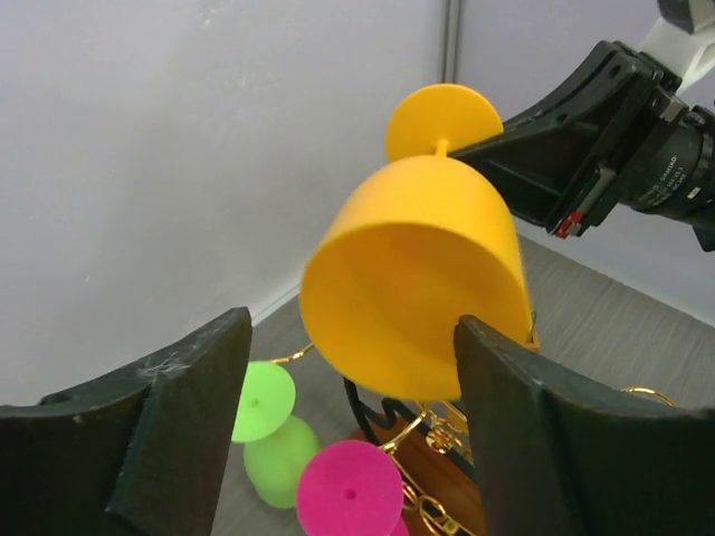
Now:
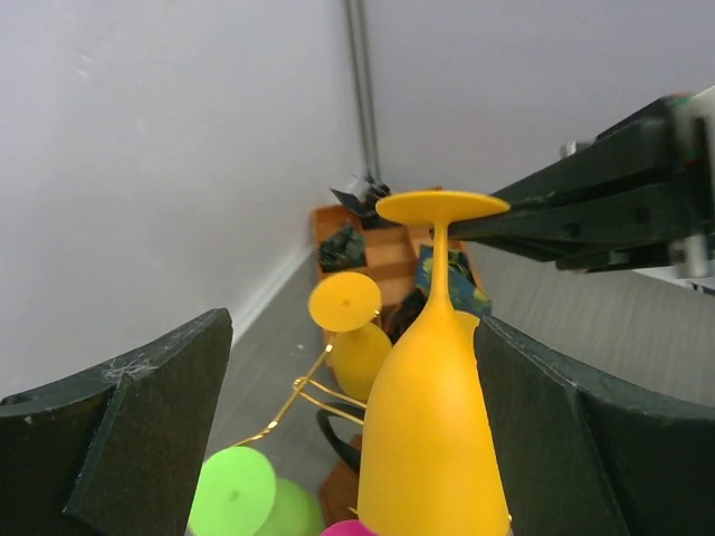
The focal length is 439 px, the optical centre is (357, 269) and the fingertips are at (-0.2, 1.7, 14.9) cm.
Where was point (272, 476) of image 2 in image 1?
[292, 392]
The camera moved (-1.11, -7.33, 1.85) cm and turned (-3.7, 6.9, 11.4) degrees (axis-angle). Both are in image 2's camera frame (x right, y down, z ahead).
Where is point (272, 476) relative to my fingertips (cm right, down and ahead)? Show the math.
Match in image 1: (292, 392)
Lens distortion: small
Corrected for the turn = (292, 392) rotated by (3.7, -6.9, -11.4) degrees = (262, 380)
Disparity in y = 380 - 476 = -96 px
Pixels from centre = 380 - 269 = 111 px
Depth = (focal length · move down - pixels from centre · move ahead) / disparity = (439 · (-7.33) - 111 · 1.85) / (-96) = (-3217.87 - 205.35) / (-96) = -3423.22 / (-96) = 35.7 cm
Right of the camera ≈ -7.0 cm
Down from the camera ≈ 16.9 cm
From the fingertips = (right, down, depth) - fingertips = (-7.0, 16.9, 35.7) - (-0.2, 1.7, 14.9) = (-6.8, 15.2, 20.8) cm
Between the fingers? no
